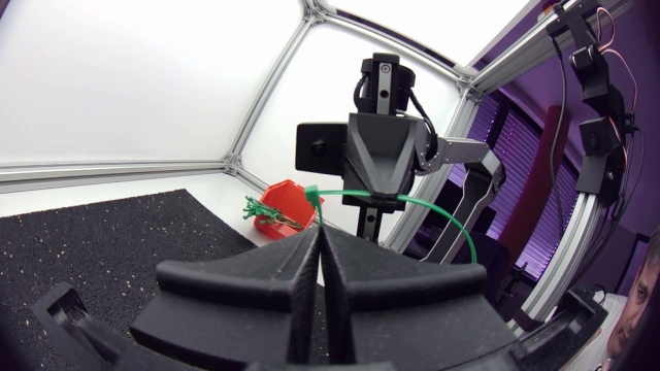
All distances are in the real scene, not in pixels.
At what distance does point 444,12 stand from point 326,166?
2.091 feet

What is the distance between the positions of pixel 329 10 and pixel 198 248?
94.7 cm

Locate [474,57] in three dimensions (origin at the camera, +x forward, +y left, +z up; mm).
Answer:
(588, -513, 368)

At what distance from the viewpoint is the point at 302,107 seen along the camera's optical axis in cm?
88.3

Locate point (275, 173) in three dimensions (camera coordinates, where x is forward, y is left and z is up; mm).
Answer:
(916, 175, -22)

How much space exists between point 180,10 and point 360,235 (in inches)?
22.51

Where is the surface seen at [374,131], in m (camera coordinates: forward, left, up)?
(0.156, -0.037, 0.025)

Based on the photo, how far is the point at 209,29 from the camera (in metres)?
0.491

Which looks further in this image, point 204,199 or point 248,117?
point 248,117

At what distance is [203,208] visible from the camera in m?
0.525

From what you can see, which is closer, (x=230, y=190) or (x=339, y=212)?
(x=230, y=190)

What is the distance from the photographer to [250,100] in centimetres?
87.3

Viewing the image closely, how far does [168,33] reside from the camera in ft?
1.260

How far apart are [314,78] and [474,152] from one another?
0.674m

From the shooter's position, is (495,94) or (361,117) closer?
(361,117)

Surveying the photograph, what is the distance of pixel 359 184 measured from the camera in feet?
0.467

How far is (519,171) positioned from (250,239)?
309.7 centimetres

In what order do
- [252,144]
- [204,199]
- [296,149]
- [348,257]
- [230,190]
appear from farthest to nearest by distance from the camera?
[252,144] > [230,190] > [204,199] > [296,149] > [348,257]

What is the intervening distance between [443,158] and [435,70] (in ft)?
2.119

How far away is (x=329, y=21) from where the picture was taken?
0.836 meters

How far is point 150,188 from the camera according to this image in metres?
0.473

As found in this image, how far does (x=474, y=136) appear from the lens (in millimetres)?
2234

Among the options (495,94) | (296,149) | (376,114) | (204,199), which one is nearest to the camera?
(376,114)
